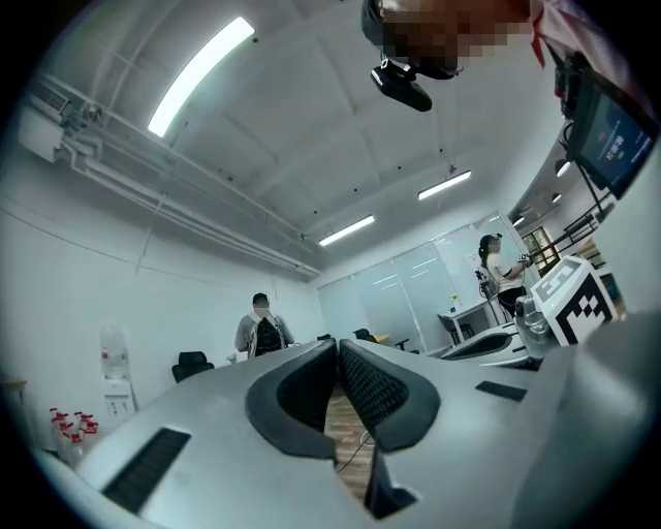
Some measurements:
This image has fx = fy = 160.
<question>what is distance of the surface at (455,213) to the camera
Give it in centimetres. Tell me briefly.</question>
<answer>Relative to the camera, the surface at (455,213) sits at a depth of 323.0 cm.</answer>
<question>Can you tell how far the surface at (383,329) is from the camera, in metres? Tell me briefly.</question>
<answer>Measured from the camera, the surface at (383,329) is 3.344 m away.</answer>
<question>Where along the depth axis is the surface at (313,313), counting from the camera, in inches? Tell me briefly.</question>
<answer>The range from the camera to the surface at (313,313) is 160.1 in.</answer>
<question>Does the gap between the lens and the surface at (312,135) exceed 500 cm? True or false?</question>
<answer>false</answer>
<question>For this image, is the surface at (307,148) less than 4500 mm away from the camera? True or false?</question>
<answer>true</answer>
